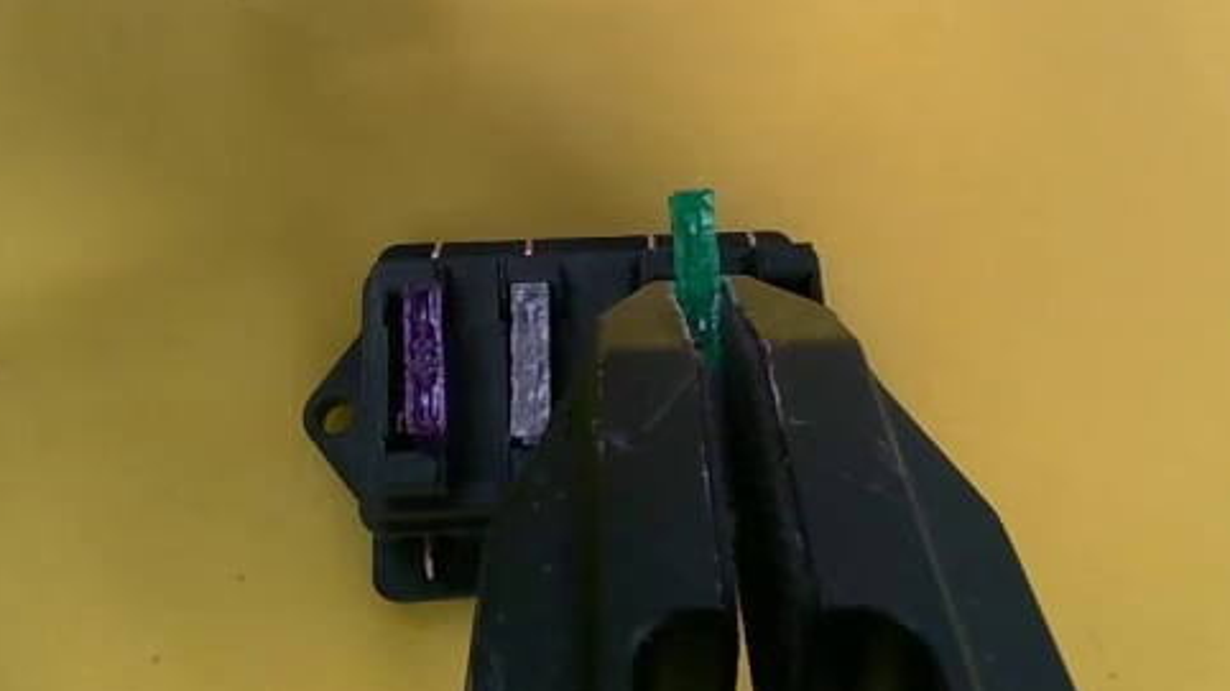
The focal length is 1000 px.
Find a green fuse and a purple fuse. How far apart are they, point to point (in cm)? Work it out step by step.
Green fuse: pixel (690, 205), depth: about 10.7 cm
Purple fuse: pixel (422, 299), depth: about 13.4 cm
Gap in the image plane: about 3.6 cm
Depth gap = 13.4 - 10.7 = 2.7 cm
Distance = sqrt(gap in the image plane^2 + depth gap^2) = sqrt(3.6^2 + 2.7^2) = 4.5 cm
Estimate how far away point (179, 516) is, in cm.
13.8
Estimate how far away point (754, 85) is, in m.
0.169
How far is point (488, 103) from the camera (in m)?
0.164
